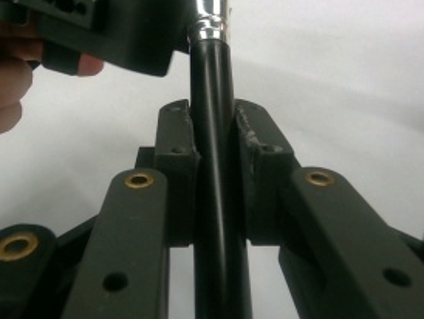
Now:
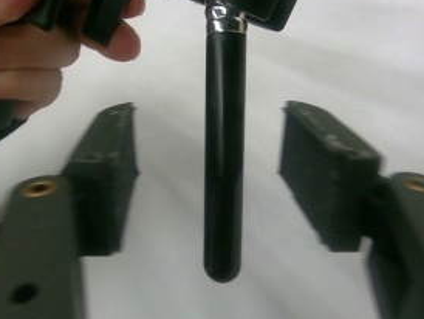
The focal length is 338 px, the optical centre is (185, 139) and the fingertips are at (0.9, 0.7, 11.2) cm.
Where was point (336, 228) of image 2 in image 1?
[255, 222]
